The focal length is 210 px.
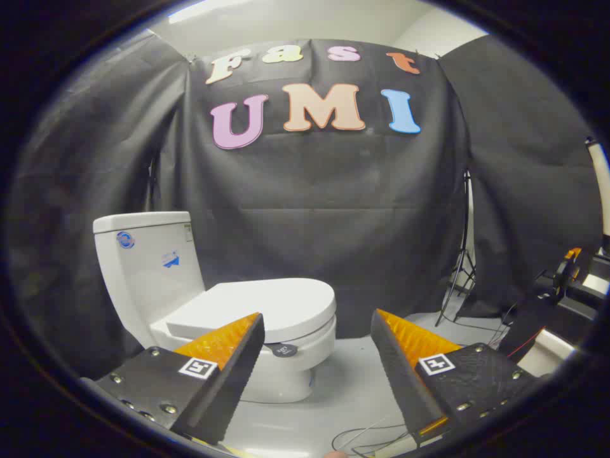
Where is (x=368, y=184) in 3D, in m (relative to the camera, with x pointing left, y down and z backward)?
(-0.264, -0.220, -0.835)

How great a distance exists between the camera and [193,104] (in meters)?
0.858

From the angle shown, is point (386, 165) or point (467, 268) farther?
point (467, 268)

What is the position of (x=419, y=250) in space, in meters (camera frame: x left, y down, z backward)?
(-0.521, 0.111, -0.844)

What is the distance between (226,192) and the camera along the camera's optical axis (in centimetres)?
91.0

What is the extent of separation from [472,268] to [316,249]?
0.941m

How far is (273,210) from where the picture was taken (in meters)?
0.894

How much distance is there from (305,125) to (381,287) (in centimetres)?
91.0

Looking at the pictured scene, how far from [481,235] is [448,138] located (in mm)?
591

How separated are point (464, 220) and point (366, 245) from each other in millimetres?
577

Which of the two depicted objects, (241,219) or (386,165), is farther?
(241,219)

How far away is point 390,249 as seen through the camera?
0.847 metres

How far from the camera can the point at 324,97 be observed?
799 millimetres

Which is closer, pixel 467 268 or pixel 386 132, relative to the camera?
pixel 386 132

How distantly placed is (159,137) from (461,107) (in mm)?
1636

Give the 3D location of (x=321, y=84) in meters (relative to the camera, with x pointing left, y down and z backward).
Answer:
(-0.062, -0.826, -0.792)

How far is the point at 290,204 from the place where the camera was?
0.885 meters

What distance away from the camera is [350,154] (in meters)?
0.836

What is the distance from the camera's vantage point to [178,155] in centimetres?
85.7

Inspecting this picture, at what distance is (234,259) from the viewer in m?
0.936

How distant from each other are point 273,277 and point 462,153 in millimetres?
1180
